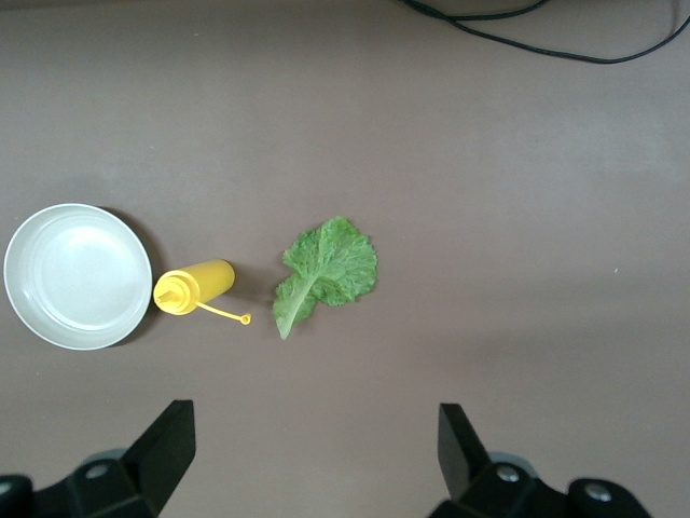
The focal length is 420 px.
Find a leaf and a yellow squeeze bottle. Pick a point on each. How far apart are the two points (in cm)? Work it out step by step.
Leaf: pixel (331, 259), depth: about 55.3 cm
Yellow squeeze bottle: pixel (183, 290), depth: about 42.6 cm
Difference in the image plane: about 15.0 cm
Depth difference = 55.3 - 42.6 = 12.7 cm
Distance = sqrt(difference in the image plane^2 + depth difference^2) = sqrt(15.0^2 + 12.7^2) = 19.7 cm
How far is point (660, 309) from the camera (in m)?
0.572
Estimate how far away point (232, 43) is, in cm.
54.1
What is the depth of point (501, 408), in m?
0.591
